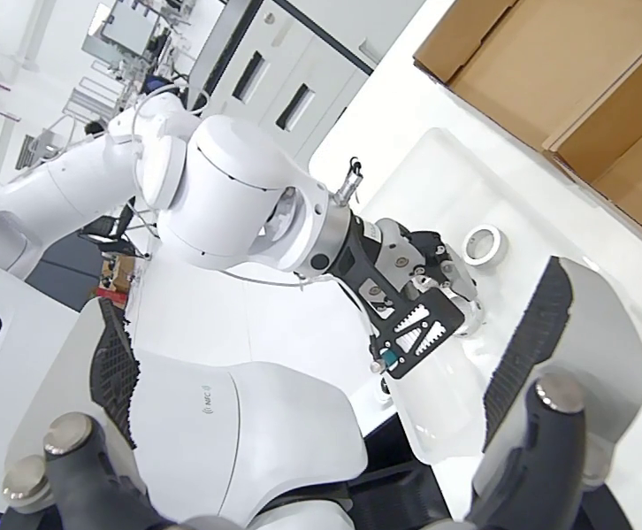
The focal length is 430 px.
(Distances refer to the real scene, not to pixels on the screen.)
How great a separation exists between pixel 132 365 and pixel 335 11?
3.478 ft

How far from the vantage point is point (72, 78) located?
5.894 m

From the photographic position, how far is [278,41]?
955 mm

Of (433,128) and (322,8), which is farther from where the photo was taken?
(322,8)

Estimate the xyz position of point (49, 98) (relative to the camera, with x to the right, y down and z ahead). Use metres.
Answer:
(-3.800, -2.295, 5.898)

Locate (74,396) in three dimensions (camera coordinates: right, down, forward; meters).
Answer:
(-0.053, 0.028, 0.089)

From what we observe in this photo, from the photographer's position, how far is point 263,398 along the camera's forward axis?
1.725 feet

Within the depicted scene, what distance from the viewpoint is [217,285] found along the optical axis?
3175 millimetres

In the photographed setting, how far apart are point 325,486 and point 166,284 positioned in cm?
401.3

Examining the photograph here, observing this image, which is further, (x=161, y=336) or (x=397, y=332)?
(x=161, y=336)

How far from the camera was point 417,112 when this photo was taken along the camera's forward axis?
67.7 centimetres

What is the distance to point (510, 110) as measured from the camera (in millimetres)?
513

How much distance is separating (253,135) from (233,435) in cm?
33.7

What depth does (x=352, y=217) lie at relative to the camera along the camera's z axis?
1.121 feet

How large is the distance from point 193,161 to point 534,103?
0.405 meters

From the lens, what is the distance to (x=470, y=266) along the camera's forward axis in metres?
0.480

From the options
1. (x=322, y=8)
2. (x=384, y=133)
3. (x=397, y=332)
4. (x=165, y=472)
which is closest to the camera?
(x=397, y=332)

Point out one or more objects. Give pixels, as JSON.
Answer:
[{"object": "ring", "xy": [483, 242]}]
